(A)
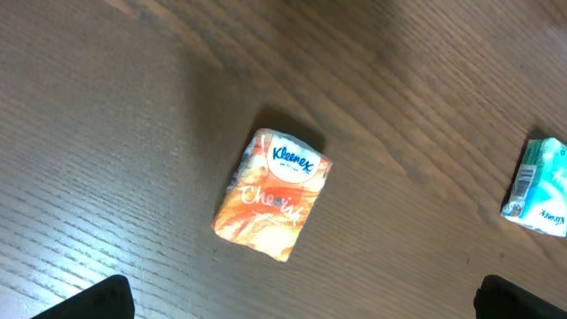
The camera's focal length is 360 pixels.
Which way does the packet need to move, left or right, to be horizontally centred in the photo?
Left.
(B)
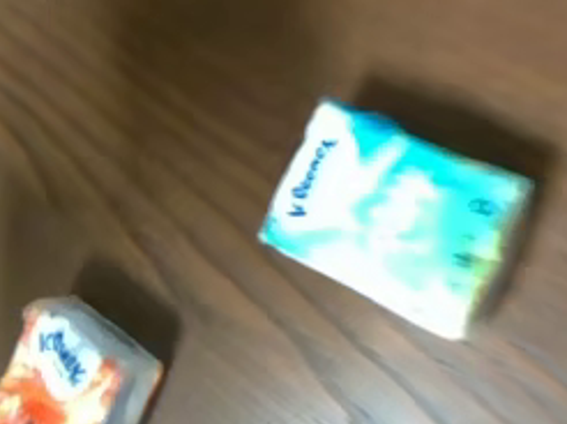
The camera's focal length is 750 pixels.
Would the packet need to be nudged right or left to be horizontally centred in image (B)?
Left.
